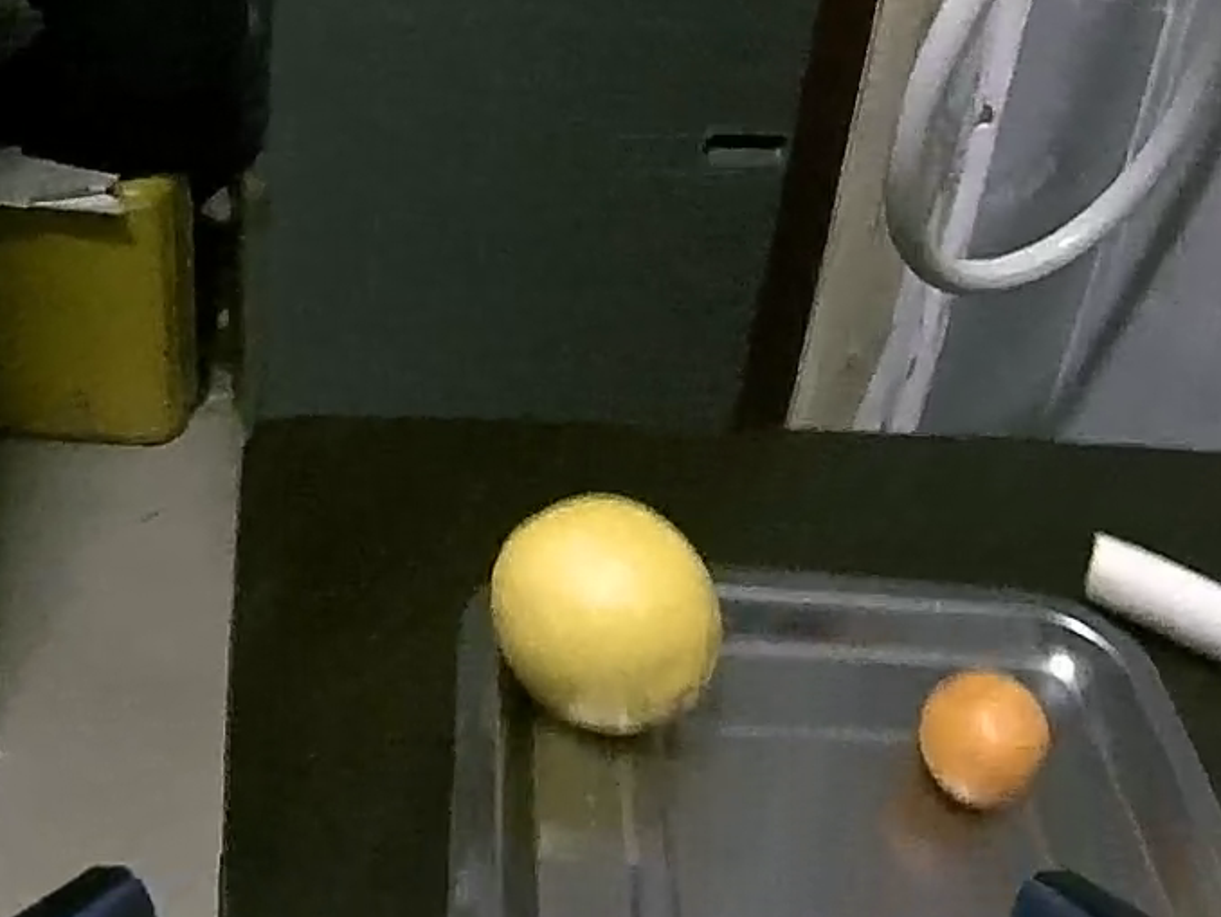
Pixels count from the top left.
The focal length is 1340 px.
### Sweeping a vertical line from the image's left edge toward its right, would it reach the small orange at (985, 737) before the yellow citrus?
no

### Which way would you flick the yellow citrus, left or right from the camera's view, to widen its gap to the small orange at (985, 737)?
left

